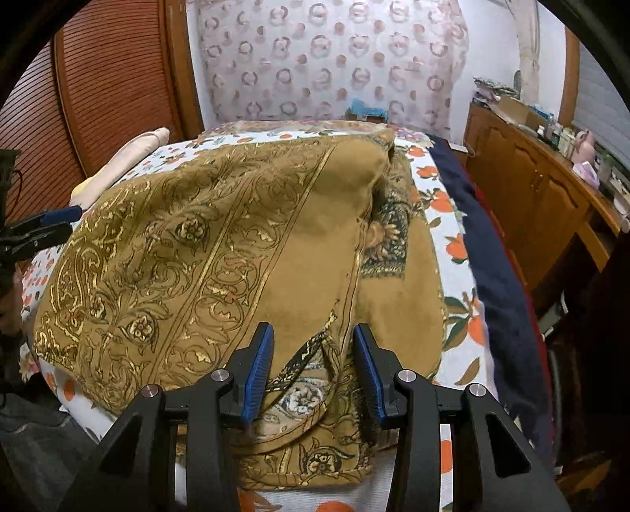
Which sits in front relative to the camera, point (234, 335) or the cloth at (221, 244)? point (234, 335)
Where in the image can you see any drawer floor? not visible
